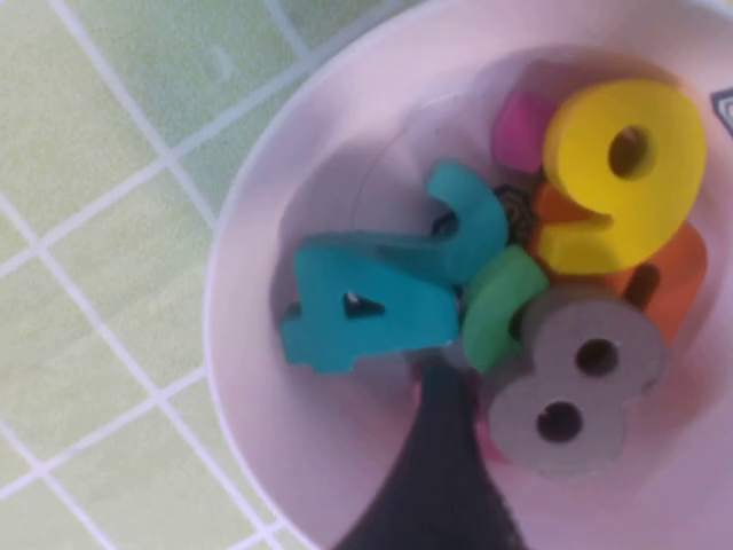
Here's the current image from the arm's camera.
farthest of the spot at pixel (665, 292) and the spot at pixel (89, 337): spot at pixel (89, 337)
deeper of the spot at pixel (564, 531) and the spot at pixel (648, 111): spot at pixel (564, 531)
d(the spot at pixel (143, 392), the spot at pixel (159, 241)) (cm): 4.3
